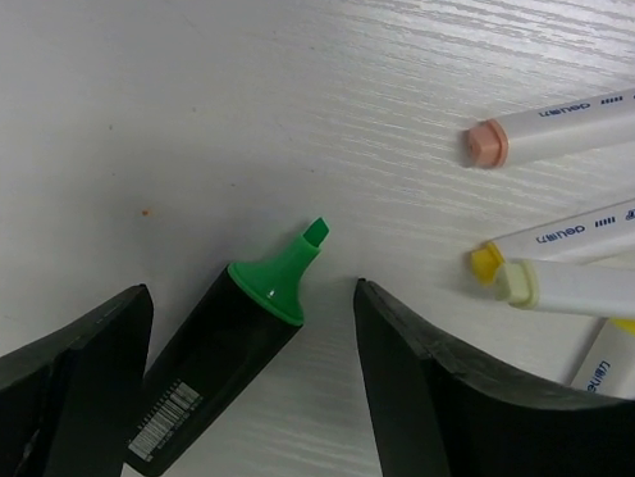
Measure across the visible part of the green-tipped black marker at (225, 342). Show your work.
Real size ≈ 2.6 cm
Edge pixels: (192, 311), (258, 372)
Apparent size = √((258 - 192)² + (372 - 311)²) = 90 px
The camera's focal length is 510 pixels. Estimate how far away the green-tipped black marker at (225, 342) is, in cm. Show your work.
Depth = focal length · real size / apparent size = 510 · 2.6 / 90 = 14.7 cm
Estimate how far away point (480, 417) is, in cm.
6.1
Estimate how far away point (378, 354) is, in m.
0.12
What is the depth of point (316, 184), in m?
0.14
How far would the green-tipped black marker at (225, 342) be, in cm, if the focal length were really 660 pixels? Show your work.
Depth = focal length · real size / apparent size = 660 · 2.6 / 90 = 19.1 cm
